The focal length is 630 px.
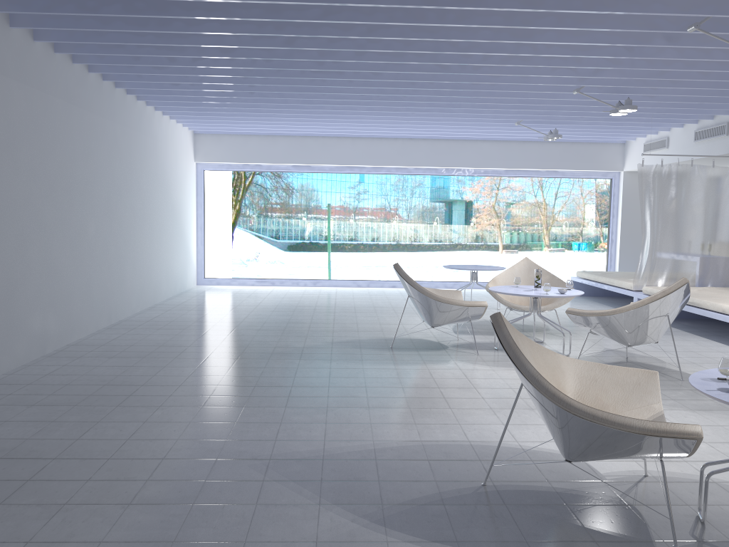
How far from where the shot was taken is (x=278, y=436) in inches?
130

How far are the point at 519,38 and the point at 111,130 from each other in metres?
4.18

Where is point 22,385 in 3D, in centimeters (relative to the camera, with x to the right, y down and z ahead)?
(-226, 74, 418)

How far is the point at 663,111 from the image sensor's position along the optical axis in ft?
24.6

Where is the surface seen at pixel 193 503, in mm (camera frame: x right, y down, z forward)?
(-682, 914, 2513)

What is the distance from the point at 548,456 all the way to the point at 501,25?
9.28ft

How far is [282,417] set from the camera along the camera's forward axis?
3607 mm

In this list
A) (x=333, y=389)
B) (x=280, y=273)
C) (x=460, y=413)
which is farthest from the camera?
(x=280, y=273)

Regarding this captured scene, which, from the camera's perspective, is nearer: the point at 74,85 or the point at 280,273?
the point at 74,85

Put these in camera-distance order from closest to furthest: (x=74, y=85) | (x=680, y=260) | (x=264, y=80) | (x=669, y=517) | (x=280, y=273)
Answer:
(x=669, y=517), (x=74, y=85), (x=264, y=80), (x=680, y=260), (x=280, y=273)

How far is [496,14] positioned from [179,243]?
6.30m

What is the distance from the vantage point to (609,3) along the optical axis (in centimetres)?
394

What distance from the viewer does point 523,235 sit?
12214 millimetres

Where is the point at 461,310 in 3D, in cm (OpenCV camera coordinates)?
(81, 31, 528)

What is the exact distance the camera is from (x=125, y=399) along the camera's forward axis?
3915 mm

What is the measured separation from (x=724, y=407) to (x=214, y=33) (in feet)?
14.0

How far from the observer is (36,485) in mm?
2653

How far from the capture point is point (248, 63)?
559 cm

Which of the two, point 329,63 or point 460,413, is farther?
point 329,63

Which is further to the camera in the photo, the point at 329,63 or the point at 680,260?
the point at 680,260

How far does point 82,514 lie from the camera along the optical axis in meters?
2.40

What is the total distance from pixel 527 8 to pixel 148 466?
3.38 metres

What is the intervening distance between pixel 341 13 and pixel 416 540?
3.35m
